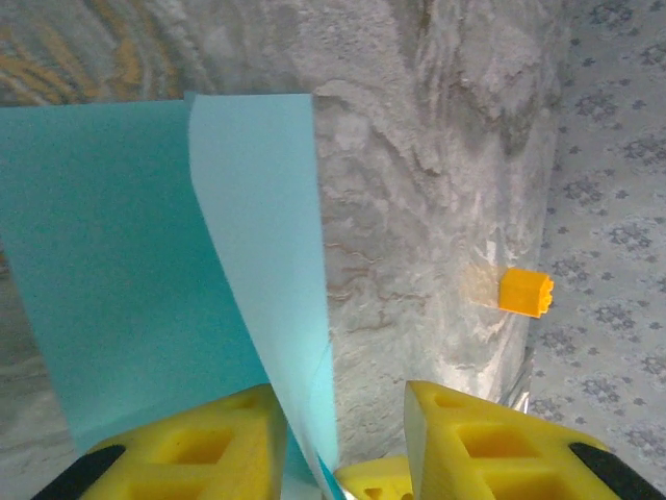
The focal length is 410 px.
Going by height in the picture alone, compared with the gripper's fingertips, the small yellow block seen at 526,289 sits higher.
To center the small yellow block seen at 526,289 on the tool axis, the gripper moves 6.9 in right and 5.0 in down.
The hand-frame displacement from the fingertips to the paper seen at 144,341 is 2.1 in left, 0.2 in up and 0.7 in forward.
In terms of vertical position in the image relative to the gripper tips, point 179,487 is further down.
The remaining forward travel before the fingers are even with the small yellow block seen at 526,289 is 10.5 in.
